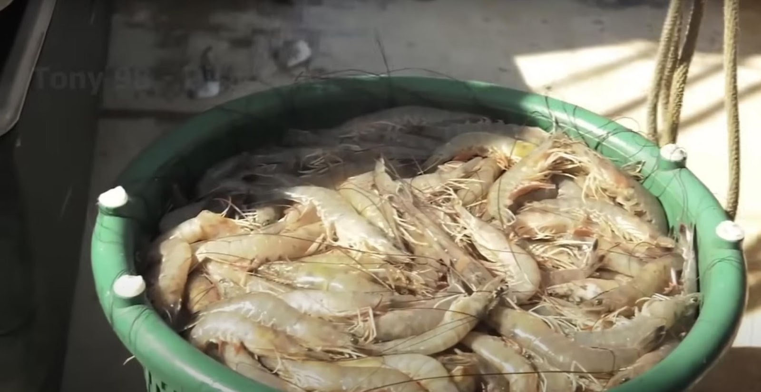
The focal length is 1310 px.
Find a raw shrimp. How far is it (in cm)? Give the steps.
Position in the image: (326, 299)
Edge pixels: (246, 289), (407, 300)
Apparent size = sqrt((407 - 246)^2 + (300 - 289)^2) = 161 px
True size: about 11.5 cm
Distance = focal length * true size / apparent size = 1310 * 11.5 / 161 = 93.6 cm
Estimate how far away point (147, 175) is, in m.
1.008
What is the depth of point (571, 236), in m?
1.029
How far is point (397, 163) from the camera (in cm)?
108.9
